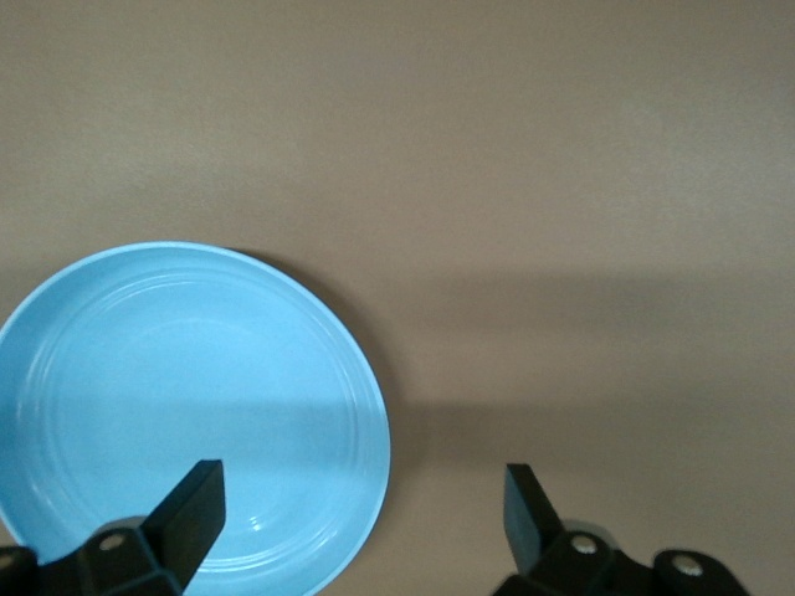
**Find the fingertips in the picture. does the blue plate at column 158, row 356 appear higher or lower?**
higher

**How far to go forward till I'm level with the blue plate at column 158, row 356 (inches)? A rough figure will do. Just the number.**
3

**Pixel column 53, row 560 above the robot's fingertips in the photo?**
no

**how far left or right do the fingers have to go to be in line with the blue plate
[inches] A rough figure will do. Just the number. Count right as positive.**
-4

